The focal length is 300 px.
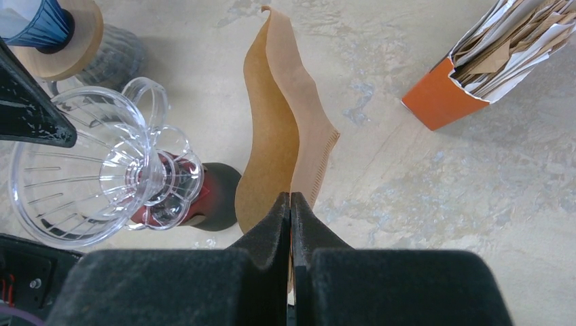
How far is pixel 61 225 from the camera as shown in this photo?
19.7 centimetres

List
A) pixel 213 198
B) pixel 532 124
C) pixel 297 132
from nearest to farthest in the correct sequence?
pixel 297 132, pixel 213 198, pixel 532 124

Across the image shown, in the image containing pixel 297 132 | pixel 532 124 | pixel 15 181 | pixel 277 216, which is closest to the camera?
pixel 277 216

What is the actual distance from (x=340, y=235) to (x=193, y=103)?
0.912 feet

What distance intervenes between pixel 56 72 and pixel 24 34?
0.164 ft

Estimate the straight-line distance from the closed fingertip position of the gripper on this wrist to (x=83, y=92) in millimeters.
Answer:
162

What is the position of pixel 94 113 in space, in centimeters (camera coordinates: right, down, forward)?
(-14.1, -3.8, 20.7)

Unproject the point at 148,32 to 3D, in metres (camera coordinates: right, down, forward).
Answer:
(-0.231, -0.215, 0.465)

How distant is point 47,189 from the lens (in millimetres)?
203

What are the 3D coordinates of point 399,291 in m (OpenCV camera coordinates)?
(0.011, 0.013, 0.031)

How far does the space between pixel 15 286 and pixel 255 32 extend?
51.1cm

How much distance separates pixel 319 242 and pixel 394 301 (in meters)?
0.055

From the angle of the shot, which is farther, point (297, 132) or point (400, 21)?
point (400, 21)

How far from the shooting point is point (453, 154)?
351 millimetres

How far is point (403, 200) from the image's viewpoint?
0.354 metres

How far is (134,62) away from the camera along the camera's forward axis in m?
0.432

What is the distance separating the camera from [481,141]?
347mm

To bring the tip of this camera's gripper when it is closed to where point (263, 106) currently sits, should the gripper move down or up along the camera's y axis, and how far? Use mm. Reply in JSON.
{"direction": "up", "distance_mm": 41}

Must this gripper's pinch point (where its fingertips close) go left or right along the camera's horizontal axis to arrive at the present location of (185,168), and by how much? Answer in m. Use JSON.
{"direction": "left", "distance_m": 0.096}

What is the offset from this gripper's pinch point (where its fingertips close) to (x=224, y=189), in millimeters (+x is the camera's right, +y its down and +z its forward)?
(-79, 10, 197)

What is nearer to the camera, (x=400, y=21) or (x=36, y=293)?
(x=400, y=21)

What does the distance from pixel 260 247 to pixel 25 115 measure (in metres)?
0.202

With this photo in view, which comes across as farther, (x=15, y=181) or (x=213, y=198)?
(x=213, y=198)

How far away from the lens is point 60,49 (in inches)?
13.85

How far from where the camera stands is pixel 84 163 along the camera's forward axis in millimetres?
220

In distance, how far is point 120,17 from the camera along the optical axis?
1.579 ft

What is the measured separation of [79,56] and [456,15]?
1.542 ft
